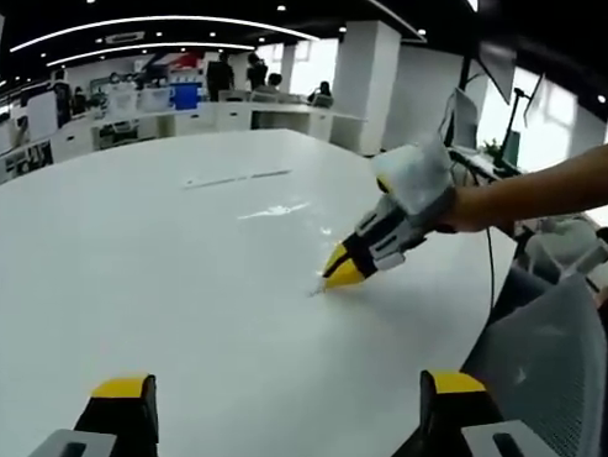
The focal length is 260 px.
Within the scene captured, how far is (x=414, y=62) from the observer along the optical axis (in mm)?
3890

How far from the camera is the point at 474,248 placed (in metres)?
0.516

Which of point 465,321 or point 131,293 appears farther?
point 465,321

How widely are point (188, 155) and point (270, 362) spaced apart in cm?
73.9

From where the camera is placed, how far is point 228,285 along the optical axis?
30.6cm

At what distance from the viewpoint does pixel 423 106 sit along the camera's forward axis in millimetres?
4073

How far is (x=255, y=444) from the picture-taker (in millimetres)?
152

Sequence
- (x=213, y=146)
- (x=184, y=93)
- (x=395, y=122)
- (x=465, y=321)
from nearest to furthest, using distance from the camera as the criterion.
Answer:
(x=465, y=321), (x=213, y=146), (x=184, y=93), (x=395, y=122)

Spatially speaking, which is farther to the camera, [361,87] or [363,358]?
[361,87]

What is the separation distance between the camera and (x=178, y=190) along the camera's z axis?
51.8 centimetres

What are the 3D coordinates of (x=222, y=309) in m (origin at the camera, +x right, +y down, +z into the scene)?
(-0.090, 0.089, 0.271)

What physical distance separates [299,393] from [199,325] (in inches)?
4.94

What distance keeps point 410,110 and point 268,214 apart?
16.017ft

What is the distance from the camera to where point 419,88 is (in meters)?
4.003

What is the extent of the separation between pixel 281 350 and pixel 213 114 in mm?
2526

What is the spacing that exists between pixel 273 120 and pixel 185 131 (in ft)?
4.849

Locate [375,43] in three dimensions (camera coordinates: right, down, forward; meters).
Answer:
(1.217, -3.051, 3.394)

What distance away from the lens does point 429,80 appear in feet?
12.540

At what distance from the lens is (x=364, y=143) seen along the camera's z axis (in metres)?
4.287

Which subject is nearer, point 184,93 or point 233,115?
point 184,93

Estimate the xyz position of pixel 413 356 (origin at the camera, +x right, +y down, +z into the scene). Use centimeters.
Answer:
(12.8, 14.0, 25.2)

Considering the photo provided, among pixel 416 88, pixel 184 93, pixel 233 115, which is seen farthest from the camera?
pixel 416 88

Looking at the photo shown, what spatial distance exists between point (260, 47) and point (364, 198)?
23.666 ft
